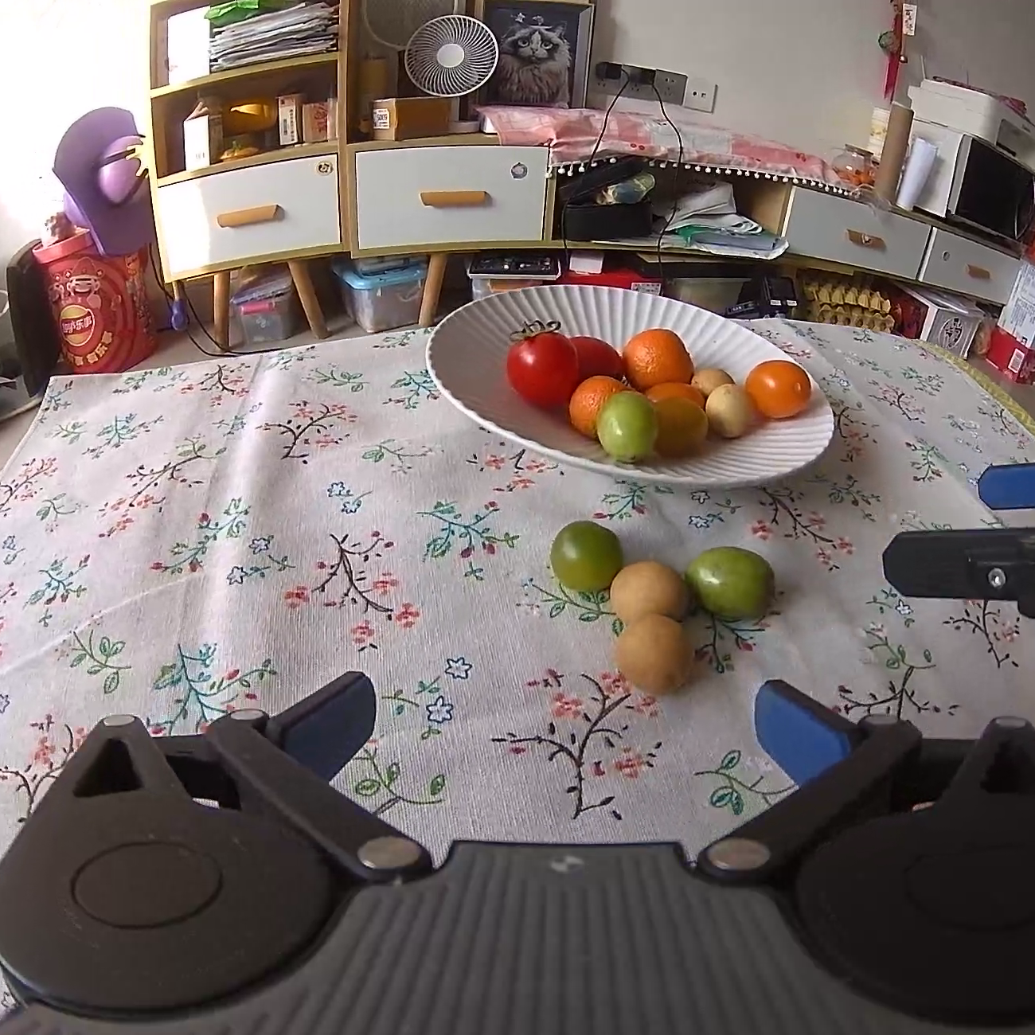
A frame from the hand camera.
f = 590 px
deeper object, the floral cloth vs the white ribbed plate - The white ribbed plate
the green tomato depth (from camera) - 220 mm
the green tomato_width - 27 mm
